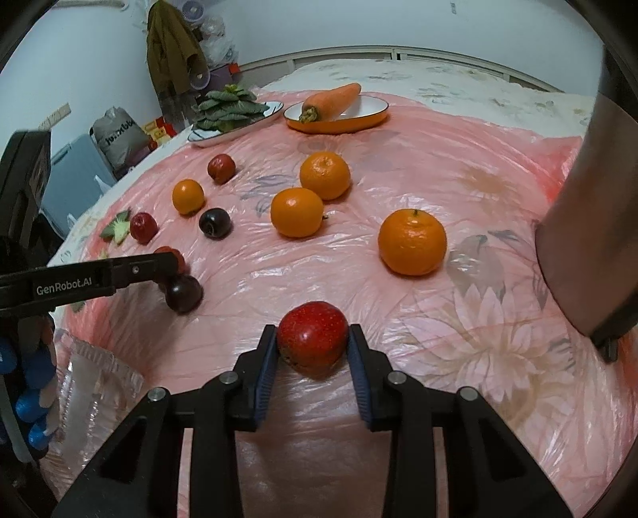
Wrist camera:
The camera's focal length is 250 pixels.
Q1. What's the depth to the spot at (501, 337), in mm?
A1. 106 mm

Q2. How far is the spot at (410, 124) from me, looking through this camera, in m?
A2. 0.286 m

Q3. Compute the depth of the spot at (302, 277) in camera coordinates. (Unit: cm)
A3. 15.5 cm

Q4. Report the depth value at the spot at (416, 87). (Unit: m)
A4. 0.448 m

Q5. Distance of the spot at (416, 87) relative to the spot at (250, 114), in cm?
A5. 42.2 cm

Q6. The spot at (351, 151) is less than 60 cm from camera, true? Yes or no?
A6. yes

